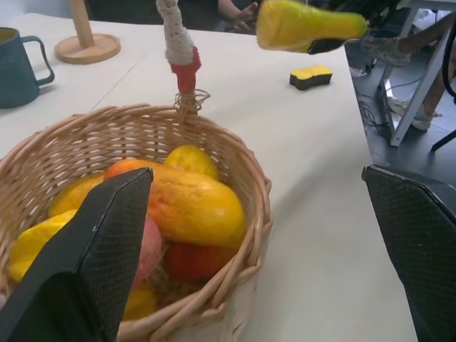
> How long is the small sponge located at x=310, y=77 in reality? Give it in cm. Reply in plain English.
I make the small sponge located at x=310, y=77 about 7.6 cm.
